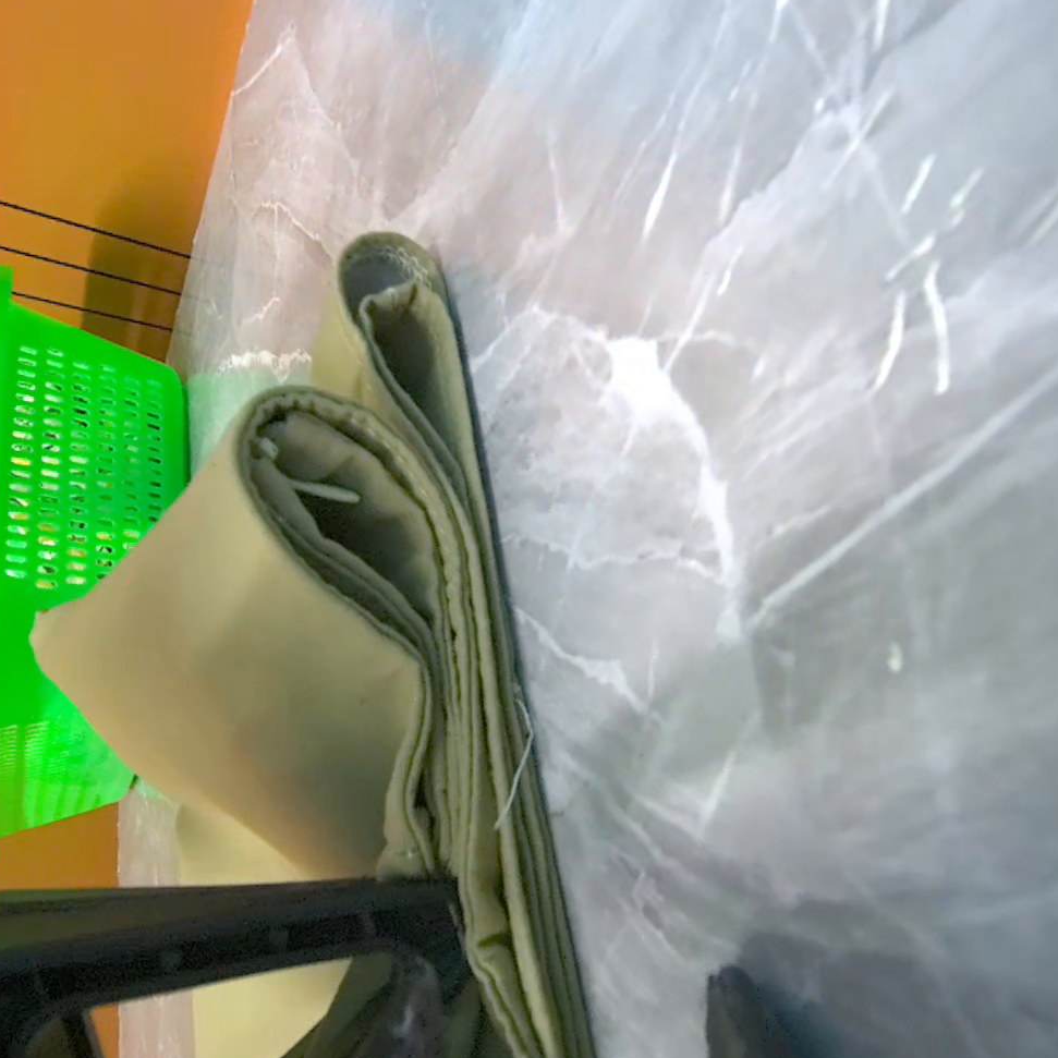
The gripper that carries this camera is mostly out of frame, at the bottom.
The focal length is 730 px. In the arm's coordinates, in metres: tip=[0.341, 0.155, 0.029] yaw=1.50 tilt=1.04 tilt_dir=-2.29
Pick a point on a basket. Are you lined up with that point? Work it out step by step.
Basket: pixel (64, 499)
Where the gripper would land if lowered straight down: (676, 969)
Error right in the image: about -0.368 m
Error up in the image: about 0.117 m
Image right, in the arm's axes = (cos(yaw), sin(yaw)) = (cos(1.50), sin(1.50)) = (0.071, 0.997)
Image up, in the arm's axes = (-sin(yaw), cos(yaw)) = (-0.997, 0.071)
Move = error right * image right + error up * image up = -0.368 * (0.071, 0.997) + 0.117 * (-0.997, 0.071) = (-0.143, -0.359) m
New position = tip + move = (0.341, 0.155) + (-0.143, -0.359) = (0.198, -0.204) m
Length of the move = sqrt((-0.143)^2 + (-0.359)^2) = 0.386 m
Lined up (within 0.02 m)? 0.386 >= 0.02, so no
